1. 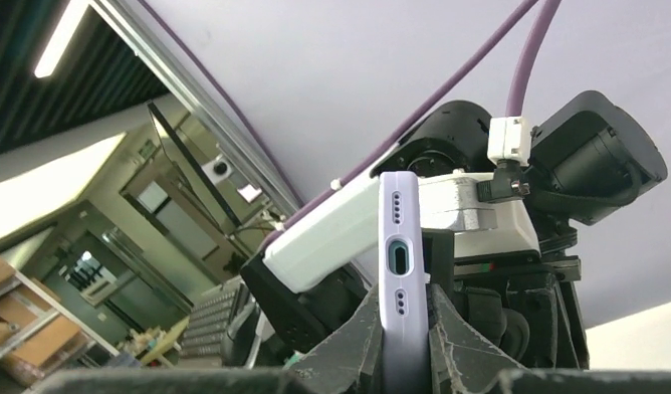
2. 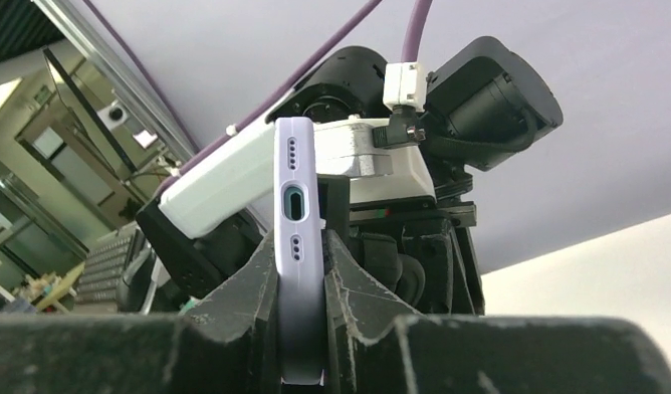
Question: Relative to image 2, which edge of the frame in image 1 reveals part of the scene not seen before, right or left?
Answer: Left

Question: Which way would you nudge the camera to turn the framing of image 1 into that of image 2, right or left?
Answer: Right

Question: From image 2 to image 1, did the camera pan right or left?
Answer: Left

